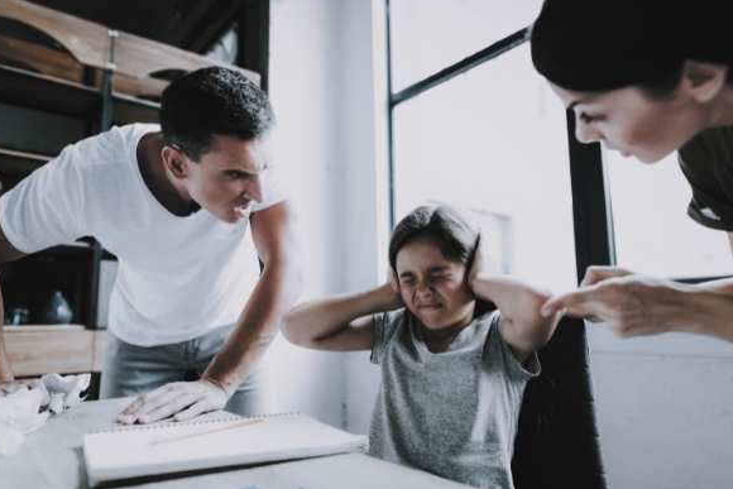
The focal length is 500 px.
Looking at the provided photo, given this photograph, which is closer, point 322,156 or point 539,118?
point 539,118

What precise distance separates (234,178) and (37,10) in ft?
4.95

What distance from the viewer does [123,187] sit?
1.31m

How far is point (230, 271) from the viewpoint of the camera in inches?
57.0

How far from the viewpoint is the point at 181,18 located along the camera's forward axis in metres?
2.96

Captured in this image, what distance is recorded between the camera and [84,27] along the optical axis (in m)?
2.10

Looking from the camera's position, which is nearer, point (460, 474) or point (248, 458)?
point (248, 458)

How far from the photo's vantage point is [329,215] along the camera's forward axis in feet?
9.31

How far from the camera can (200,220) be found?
133 centimetres

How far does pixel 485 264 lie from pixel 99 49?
76.4 inches

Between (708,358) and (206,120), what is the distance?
1.45 metres

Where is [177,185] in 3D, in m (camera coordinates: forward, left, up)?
(1.33, 0.50, 0.16)

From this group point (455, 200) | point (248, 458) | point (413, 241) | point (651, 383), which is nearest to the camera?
point (248, 458)

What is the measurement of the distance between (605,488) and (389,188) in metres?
2.11

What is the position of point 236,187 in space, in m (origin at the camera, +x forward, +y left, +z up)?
(1.20, 0.31, 0.14)

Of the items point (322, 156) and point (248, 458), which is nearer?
point (248, 458)

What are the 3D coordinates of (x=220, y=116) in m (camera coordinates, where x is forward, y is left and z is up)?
(1.14, 0.33, 0.29)

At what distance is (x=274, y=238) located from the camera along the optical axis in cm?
131

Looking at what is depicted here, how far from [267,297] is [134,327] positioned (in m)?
0.48

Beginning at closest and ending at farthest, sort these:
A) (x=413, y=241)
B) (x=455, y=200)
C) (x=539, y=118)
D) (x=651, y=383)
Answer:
1. (x=413, y=241)
2. (x=651, y=383)
3. (x=539, y=118)
4. (x=455, y=200)

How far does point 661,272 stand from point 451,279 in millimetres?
902

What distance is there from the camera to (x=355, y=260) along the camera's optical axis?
2772 mm

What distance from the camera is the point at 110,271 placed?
7.01ft
